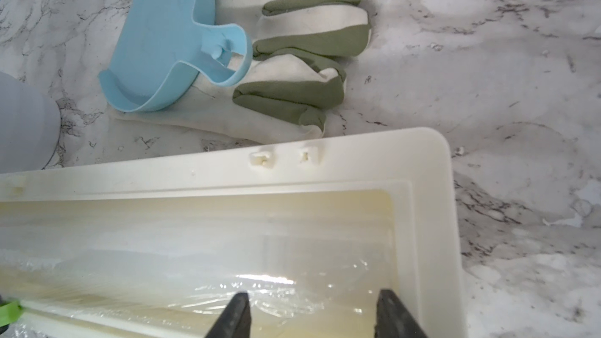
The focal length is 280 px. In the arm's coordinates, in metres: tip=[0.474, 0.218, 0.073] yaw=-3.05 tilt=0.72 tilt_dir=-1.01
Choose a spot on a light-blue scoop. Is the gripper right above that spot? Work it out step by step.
Light-blue scoop: at (166, 28)
Going straight down, the gripper lands at: (358, 261)
Gap right in the picture ~ -0.176 m
Gap up in the picture ~ 0.179 m
Picture right, in the arm's axes = (cos(yaw), sin(yaw)) = (cos(-3.05), sin(-3.05)) = (-0.996, -0.091)
Picture up, in the arm's axes = (-sin(yaw), cos(yaw)) = (0.091, -0.996)
Move = gap right * picture right + gap up * picture up = -0.176 * (-0.996, -0.091) + 0.179 * (0.091, -0.996) = (0.192, -0.162) m
Goal = tip + move = (0.474, 0.218) + (0.192, -0.162) = (0.666, 0.056) m
Distance to move = sqrt(0.192**2 + (-0.162)**2) = 0.251 m
Lined up (within 0.02 m)? 0.251 >= 0.02, so no
